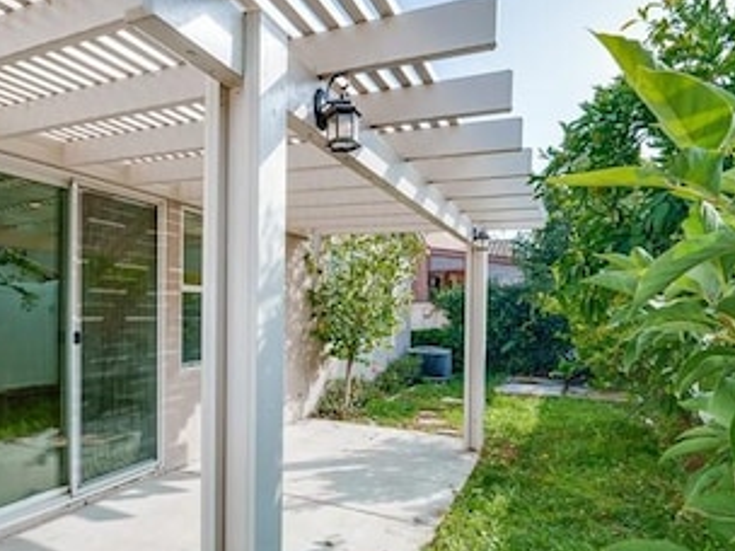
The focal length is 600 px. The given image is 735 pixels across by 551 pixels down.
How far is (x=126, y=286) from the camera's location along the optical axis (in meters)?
6.00

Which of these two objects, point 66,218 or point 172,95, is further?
point 66,218

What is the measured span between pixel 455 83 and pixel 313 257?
24.6 feet

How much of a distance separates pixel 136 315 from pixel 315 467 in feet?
9.61

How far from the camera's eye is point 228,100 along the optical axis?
8.11ft

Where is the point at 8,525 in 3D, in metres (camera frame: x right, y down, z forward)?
(-3.06, 2.12, 4.51)

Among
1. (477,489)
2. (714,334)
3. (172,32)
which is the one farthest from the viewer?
(477,489)

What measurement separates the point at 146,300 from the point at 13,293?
1.77 metres

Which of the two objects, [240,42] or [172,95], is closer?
[240,42]

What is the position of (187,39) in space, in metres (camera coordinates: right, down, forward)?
(-0.66, -0.83, 2.10)

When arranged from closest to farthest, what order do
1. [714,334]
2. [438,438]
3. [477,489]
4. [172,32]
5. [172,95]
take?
[714,334] → [172,32] → [172,95] → [477,489] → [438,438]

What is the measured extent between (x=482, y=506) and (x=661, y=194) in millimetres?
3480

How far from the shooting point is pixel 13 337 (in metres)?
4.64

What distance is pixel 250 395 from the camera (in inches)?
91.1

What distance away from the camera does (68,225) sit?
5.17m

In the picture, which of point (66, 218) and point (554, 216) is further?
point (554, 216)

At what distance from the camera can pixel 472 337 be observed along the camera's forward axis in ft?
28.9

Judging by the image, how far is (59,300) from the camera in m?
5.06

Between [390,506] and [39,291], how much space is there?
13.0 ft

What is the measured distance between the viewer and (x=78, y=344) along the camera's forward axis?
521 centimetres

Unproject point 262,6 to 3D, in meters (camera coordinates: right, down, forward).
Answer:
(-0.49, -1.18, 2.68)

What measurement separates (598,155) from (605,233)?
0.63 m

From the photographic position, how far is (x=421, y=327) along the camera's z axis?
19.2 meters
